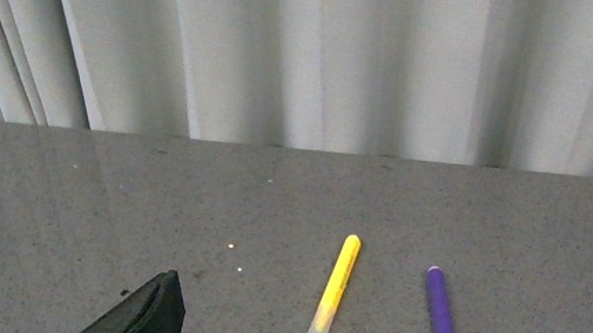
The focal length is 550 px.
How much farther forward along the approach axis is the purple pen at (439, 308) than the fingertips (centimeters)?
26.8 cm
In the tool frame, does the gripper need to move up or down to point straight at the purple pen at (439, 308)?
down
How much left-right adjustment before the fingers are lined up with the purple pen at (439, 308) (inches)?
right 2.7 in
